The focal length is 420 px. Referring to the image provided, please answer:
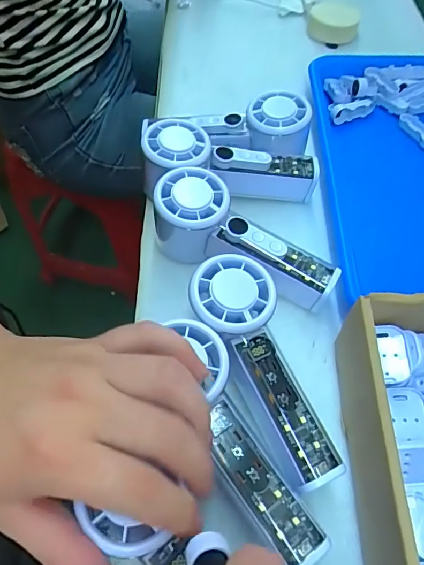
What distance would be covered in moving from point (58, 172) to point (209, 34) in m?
0.34

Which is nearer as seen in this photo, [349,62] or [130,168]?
[349,62]

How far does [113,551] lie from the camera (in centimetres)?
20.3

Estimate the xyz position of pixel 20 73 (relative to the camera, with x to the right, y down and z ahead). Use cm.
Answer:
(-28.2, -30.8, 62.5)

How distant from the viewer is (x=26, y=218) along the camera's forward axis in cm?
99.0

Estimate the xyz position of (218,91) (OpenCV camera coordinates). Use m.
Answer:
(0.011, -0.348, 0.773)

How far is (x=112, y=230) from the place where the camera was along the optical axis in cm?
92.0

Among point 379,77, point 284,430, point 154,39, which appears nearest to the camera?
point 284,430

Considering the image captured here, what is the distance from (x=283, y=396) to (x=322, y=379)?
5.7 cm

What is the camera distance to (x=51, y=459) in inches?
6.85

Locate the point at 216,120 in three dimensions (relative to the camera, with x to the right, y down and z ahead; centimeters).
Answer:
(0.4, -14.7, 38.5)

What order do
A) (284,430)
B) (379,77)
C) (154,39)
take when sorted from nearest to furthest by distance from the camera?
(284,430) < (379,77) < (154,39)

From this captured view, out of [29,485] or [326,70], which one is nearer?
[29,485]

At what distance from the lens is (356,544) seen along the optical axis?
0.841 ft

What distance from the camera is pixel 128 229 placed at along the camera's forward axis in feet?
2.99

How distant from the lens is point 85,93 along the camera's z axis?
27.01 inches

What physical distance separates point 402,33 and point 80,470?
3.416 ft

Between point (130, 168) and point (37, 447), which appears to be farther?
point (130, 168)

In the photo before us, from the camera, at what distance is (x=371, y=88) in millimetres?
452

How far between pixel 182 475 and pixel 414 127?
0.41 metres

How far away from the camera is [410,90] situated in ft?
1.51

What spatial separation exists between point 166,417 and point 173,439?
11 mm

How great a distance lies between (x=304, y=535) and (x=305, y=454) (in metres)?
0.04
